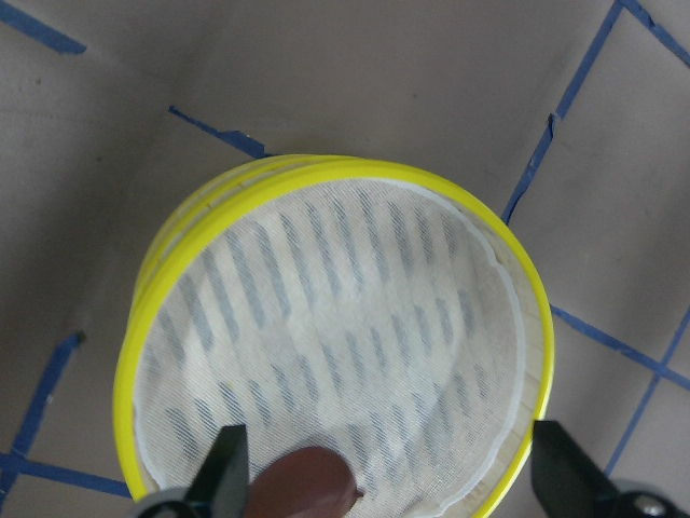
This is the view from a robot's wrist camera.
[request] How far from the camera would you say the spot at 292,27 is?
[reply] 30.9 centimetres from the camera.
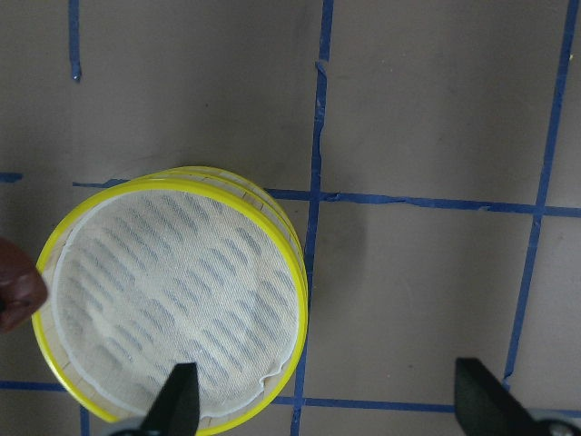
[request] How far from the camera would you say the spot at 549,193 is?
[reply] 43.8 centimetres from the camera.
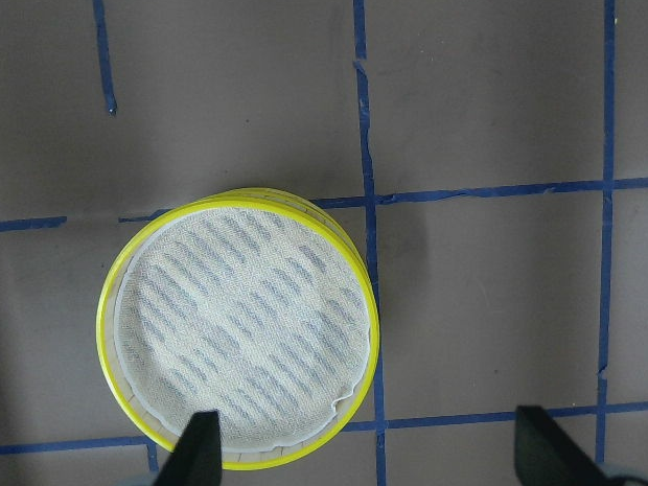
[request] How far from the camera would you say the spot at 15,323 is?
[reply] 50.2 centimetres from the camera.
